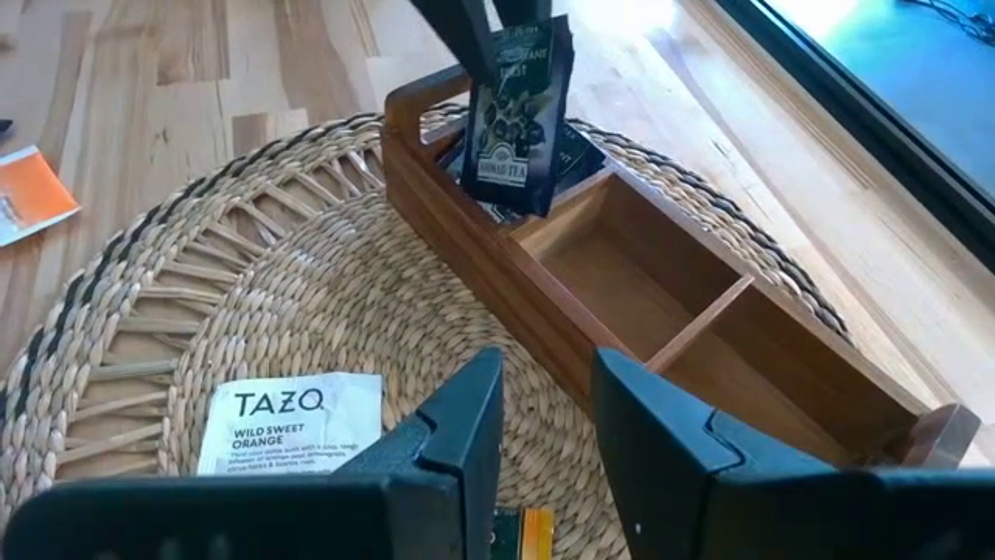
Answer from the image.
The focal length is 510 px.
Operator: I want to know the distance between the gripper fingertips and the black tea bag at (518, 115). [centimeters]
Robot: About 13 cm.
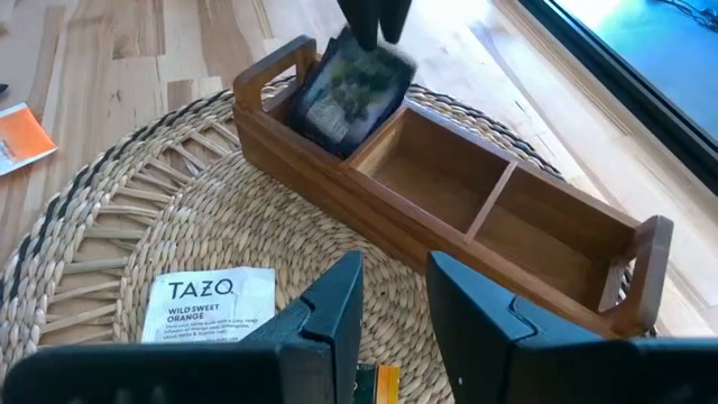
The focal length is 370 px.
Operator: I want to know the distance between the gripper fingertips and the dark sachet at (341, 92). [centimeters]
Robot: About 15 cm.
